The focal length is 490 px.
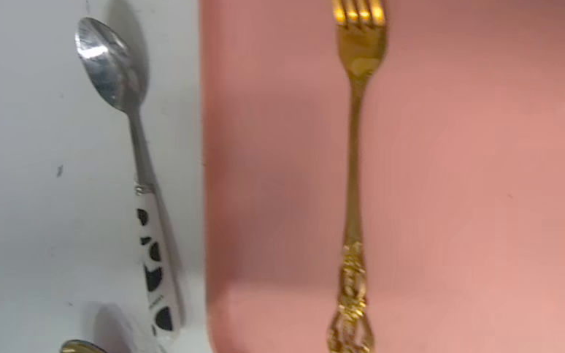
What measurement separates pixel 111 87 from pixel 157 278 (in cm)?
10.9

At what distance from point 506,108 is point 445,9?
0.051 m

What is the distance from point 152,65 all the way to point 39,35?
0.106 m

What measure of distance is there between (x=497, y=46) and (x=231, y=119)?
152 mm

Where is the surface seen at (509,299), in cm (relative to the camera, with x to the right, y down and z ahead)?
(9.7, 5.1, 20.0)

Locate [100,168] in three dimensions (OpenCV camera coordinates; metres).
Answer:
(-0.106, -0.007, 0.366)

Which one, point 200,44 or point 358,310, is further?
point 200,44

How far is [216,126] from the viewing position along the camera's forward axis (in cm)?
29.7

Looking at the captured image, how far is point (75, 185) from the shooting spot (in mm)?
382

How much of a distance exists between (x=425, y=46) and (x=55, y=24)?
26.7 centimetres

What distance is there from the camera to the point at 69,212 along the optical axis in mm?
389

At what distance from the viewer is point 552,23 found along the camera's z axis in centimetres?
17.7

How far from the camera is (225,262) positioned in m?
0.302

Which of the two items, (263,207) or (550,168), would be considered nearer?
(550,168)

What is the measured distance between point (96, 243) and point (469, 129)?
26.1 centimetres

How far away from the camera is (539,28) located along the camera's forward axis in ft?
0.591

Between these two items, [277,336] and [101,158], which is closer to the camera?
[277,336]

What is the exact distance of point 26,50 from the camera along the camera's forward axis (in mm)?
404

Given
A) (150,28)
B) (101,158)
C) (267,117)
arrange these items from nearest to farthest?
(267,117), (150,28), (101,158)

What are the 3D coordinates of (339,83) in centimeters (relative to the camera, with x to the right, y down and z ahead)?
(2.9, -4.3, 24.5)

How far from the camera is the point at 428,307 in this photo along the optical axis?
0.225m

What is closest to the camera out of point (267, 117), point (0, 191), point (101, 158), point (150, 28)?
point (267, 117)

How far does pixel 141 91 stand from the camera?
33.7 cm
